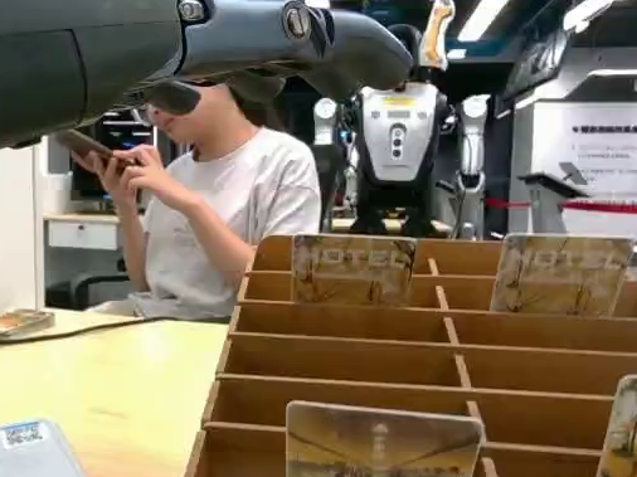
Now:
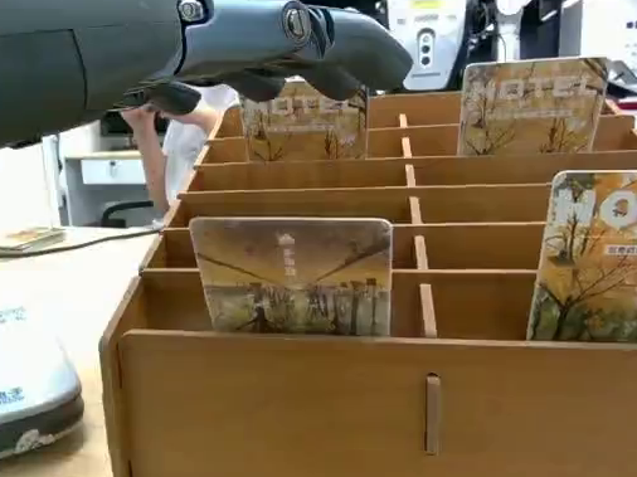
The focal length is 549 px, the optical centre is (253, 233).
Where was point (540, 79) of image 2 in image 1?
[571, 252]
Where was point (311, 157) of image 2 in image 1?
[354, 302]
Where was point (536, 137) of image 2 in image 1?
[563, 299]
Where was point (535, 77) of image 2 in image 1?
[567, 249]
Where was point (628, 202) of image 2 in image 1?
out of view
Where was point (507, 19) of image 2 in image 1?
[472, 121]
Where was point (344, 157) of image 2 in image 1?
[385, 305]
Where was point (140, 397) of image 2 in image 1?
out of view
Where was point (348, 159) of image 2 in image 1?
[389, 307]
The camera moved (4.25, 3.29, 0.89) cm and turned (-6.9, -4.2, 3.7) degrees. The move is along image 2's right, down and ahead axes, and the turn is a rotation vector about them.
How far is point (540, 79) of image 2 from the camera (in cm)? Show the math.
Same point in image 1: (571, 252)
Lens distortion: small
Corrected for the turn = (571, 252) rotated by (6.9, 4.2, -3.7) degrees = (628, 162)
Disparity in x = 628 - 540 = 88 px
Pixels from centre = 628 - 253 = 375 px
Depth = (focal length * move right - pixels from centre * move ahead) / disparity = (549 * 4.25 - 375 * 0.89) / 88 = (2333.25 - 333.75) / 88 = 1999.5 / 88 = 22.7 cm
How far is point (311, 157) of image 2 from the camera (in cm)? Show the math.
Same point in image 1: (354, 302)
Lens distortion: small
Corrected for the turn = (354, 302) rotated by (6.9, 4.2, -3.7) degrees = (398, 228)
Disparity in x = 398 - 311 = 87 px
Pixels from centre = 398 - 253 = 145 px
Depth = (focal length * move right - pixels from centre * move ahead) / disparity = (549 * 4.25 - 145 * 0.89) / 87 = (2333.25 - 129.05) / 87 = 2204.2 / 87 = 25.3 cm
